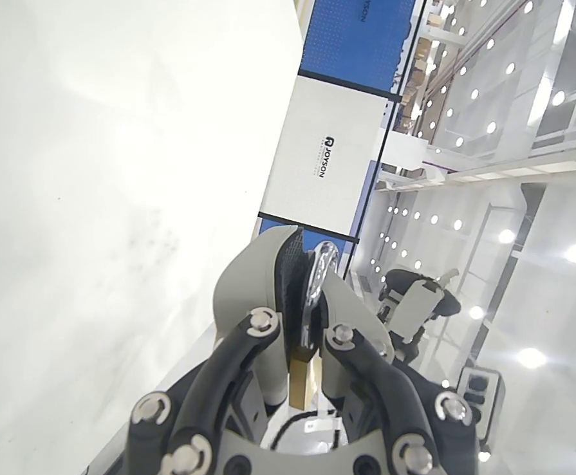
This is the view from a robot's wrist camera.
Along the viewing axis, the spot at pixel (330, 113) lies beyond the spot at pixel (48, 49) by 9.8 feet.
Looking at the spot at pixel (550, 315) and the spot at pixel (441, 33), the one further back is the spot at pixel (441, 33).
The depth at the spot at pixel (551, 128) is 23.0 feet.
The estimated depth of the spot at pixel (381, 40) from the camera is 9.6 feet.
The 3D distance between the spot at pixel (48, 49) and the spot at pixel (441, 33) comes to 41.6 feet.
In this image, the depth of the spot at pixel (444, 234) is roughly 32.3 feet.
